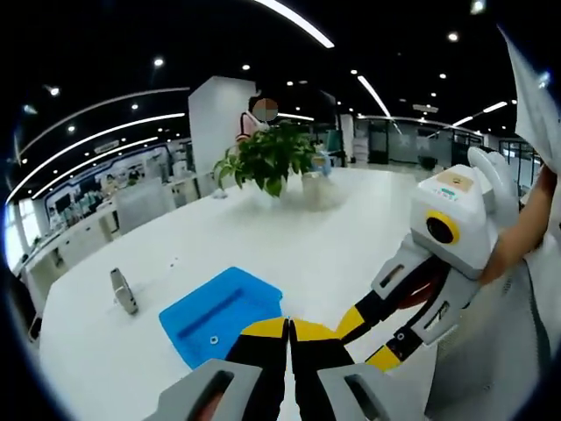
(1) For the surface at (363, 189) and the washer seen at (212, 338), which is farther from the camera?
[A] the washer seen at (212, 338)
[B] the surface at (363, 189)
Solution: B
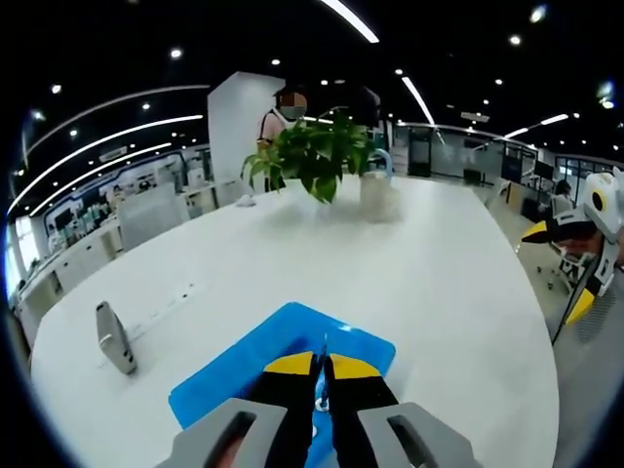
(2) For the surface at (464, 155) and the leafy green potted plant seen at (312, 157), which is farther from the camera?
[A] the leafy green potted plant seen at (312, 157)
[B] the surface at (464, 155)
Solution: B
